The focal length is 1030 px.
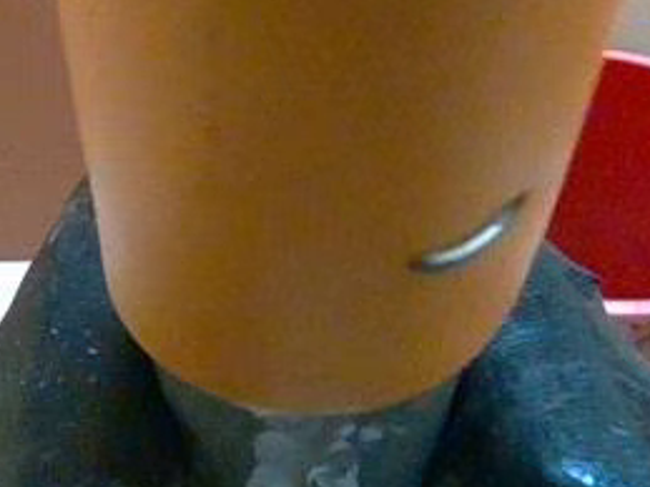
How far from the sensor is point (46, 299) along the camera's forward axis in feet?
0.223

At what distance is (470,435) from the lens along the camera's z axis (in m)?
0.068

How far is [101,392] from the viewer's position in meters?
0.063

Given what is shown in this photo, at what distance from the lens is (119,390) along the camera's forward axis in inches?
2.50

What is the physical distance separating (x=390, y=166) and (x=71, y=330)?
2.4cm

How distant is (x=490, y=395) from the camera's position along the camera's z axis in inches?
2.64

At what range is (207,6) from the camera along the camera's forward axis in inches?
1.99

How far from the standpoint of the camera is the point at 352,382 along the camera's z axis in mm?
60

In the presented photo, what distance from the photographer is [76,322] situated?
0.066 m

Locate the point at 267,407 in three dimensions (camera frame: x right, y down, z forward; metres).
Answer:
(-0.004, 0.010, 0.062)

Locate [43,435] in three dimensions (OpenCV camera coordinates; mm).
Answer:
(-17, 11, 61)

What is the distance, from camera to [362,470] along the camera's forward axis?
6.8 cm

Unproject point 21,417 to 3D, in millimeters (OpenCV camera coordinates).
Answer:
(-18, 11, 61)

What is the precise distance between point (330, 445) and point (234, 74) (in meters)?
0.025

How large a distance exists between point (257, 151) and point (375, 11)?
11 mm
